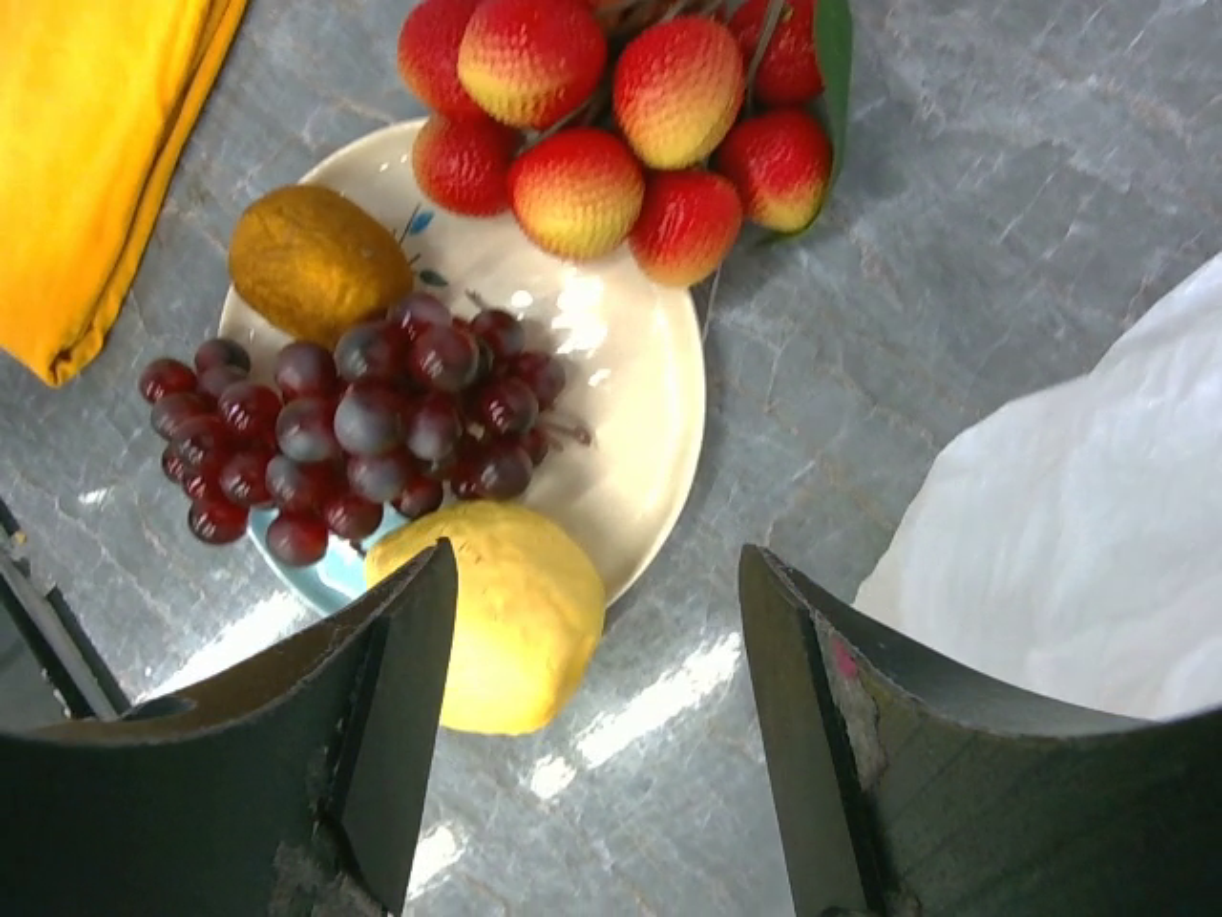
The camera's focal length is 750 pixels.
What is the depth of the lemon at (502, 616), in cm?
23.7
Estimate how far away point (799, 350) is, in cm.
26.6
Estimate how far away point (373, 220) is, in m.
0.271
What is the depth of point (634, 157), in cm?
21.6
